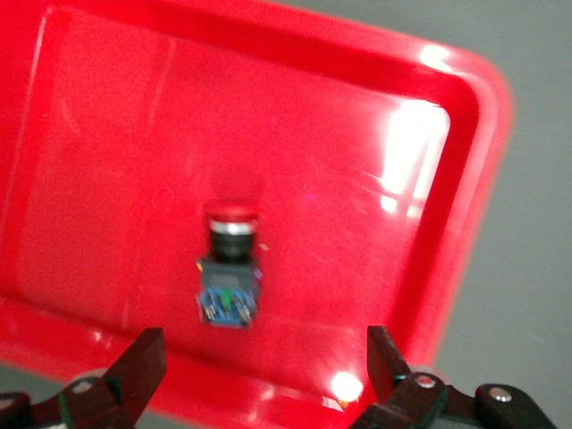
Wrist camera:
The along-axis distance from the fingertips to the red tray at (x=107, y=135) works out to nine centimetres.
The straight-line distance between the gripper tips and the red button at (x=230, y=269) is six centimetres.
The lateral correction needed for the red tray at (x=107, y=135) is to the left.
